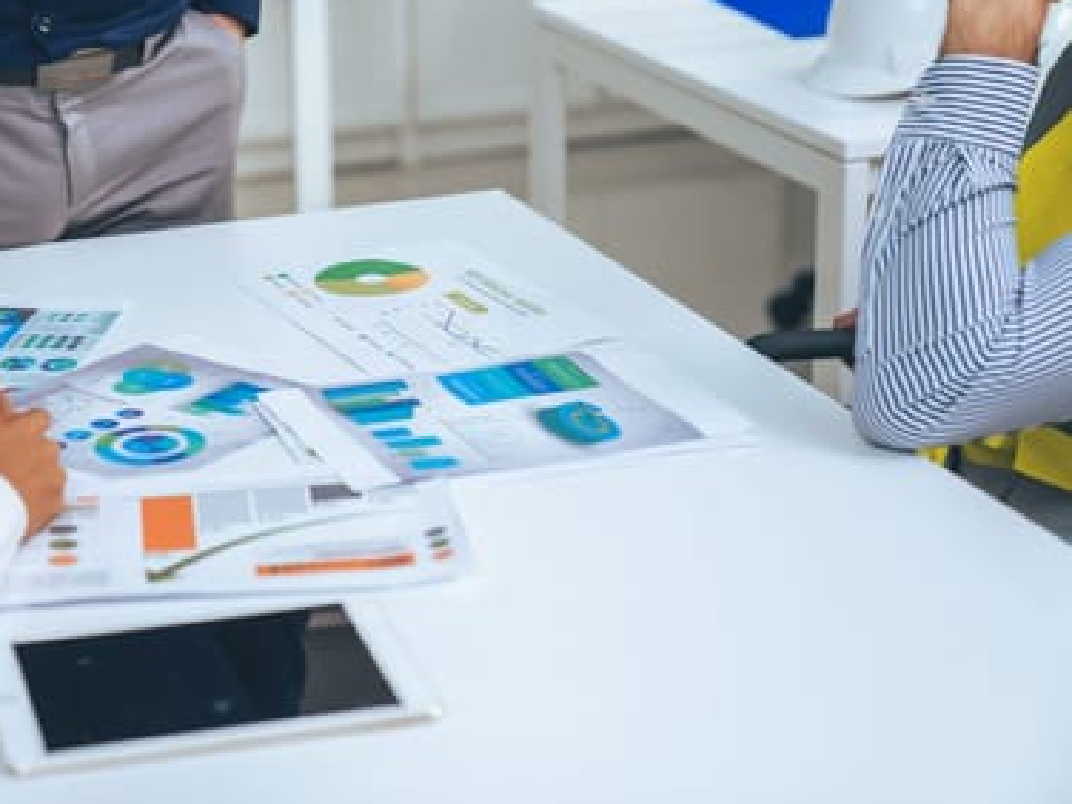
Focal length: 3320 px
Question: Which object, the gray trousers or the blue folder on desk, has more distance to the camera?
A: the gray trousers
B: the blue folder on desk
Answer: B: the blue folder on desk

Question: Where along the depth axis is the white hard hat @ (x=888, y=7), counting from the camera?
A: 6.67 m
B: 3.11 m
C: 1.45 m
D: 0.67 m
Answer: B: 3.11 m

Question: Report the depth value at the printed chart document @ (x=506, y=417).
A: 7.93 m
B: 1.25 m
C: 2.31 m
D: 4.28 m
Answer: C: 2.31 m

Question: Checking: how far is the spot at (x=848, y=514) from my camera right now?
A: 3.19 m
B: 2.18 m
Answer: B: 2.18 m

